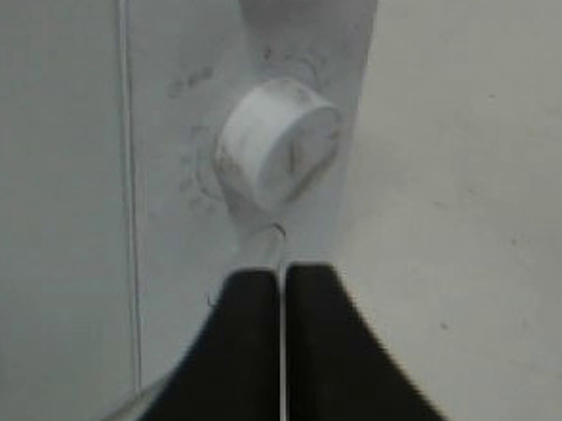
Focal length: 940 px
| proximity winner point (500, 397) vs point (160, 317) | point (160, 317) |
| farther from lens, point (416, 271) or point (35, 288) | point (416, 271) |
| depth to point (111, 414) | 13.0 in |
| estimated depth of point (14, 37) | 8.1 in |
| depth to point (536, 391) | 15.5 in |
